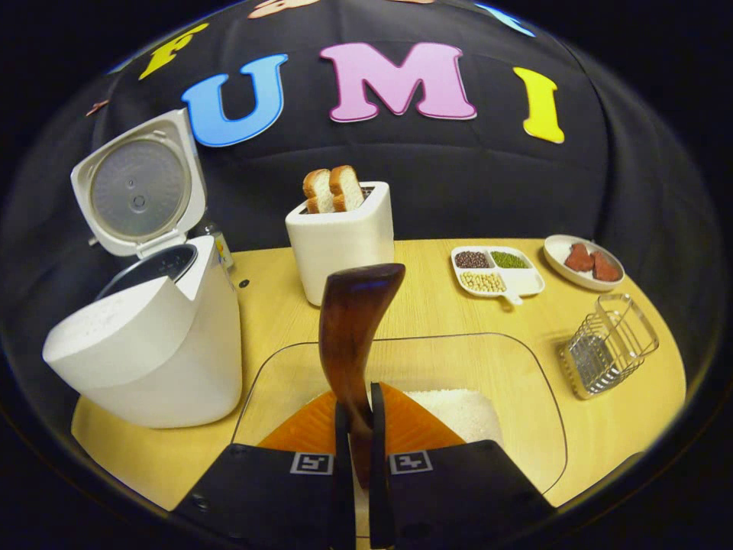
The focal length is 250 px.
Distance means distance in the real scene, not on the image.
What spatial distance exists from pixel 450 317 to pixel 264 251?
474 millimetres

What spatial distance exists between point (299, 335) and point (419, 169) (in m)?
0.49

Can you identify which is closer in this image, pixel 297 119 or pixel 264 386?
pixel 264 386

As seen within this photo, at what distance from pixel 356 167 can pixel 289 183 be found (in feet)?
0.58

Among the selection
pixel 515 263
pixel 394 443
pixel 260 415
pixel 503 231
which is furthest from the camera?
pixel 503 231

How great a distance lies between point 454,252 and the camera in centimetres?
45.8

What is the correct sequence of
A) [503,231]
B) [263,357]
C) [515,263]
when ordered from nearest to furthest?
[263,357]
[515,263]
[503,231]

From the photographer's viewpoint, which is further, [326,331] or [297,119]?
[297,119]

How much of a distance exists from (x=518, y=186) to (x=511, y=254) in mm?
278

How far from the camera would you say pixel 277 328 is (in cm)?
34.0

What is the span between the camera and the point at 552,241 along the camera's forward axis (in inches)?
17.10

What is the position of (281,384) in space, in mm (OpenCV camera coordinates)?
(-99, 146, 251)

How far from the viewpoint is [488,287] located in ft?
1.15

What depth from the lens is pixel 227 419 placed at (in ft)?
0.66

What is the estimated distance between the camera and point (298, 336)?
32.3 centimetres

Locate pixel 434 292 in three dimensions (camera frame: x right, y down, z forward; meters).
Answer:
(0.107, 0.031, 0.373)

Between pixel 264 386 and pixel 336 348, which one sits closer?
pixel 336 348

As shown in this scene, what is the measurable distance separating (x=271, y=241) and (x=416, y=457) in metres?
0.69

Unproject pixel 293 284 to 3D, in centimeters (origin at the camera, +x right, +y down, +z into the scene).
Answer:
(-13.4, 2.0, 44.0)

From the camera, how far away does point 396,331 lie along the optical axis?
31.2 centimetres

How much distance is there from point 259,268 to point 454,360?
0.44 metres

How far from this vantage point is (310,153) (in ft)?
1.71

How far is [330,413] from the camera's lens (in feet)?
0.34
